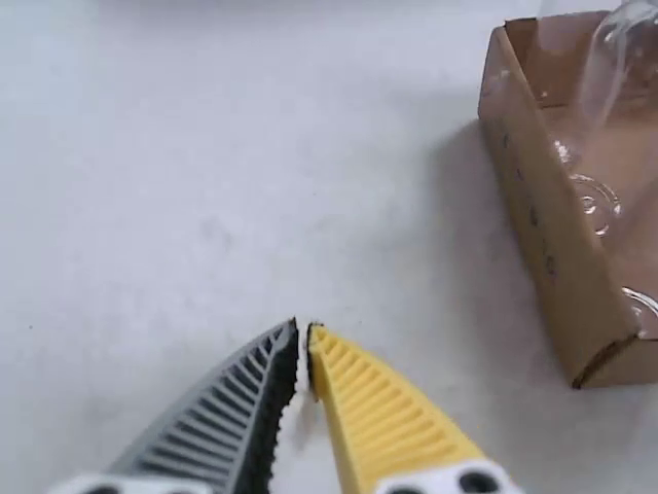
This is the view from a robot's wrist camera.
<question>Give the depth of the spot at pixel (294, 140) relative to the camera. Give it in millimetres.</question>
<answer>256 mm.</answer>
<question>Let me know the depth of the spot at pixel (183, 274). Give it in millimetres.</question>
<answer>216 mm.</answer>
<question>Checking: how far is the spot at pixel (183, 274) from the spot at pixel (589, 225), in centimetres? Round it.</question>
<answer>17 cm.</answer>
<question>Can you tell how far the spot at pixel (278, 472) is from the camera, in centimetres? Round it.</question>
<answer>17 cm.</answer>
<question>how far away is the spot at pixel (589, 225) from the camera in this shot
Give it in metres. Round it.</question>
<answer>0.15 m.</answer>
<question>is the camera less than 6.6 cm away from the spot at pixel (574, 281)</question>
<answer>No.</answer>
